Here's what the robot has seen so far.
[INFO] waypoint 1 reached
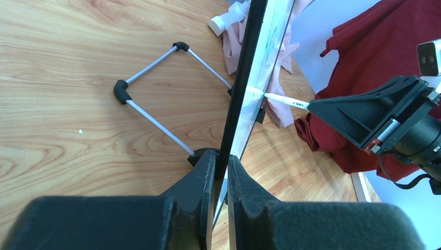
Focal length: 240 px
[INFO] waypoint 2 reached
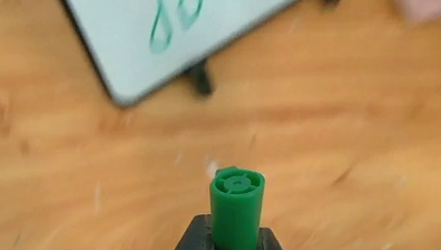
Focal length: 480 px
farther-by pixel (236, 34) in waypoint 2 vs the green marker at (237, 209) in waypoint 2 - 11.5 in.
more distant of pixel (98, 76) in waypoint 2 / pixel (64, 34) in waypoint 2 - Pixel (64, 34) in waypoint 2.
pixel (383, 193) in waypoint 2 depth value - 16.5 in.
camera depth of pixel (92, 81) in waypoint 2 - 15.5 in.
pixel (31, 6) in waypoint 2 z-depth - 15.9 in.
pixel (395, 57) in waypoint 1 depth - 22.1 in.
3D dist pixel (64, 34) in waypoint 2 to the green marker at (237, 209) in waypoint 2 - 13.0 in.
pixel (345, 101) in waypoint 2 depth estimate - 17.3 in.
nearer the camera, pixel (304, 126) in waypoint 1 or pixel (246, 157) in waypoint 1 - Pixel (246, 157) in waypoint 1.
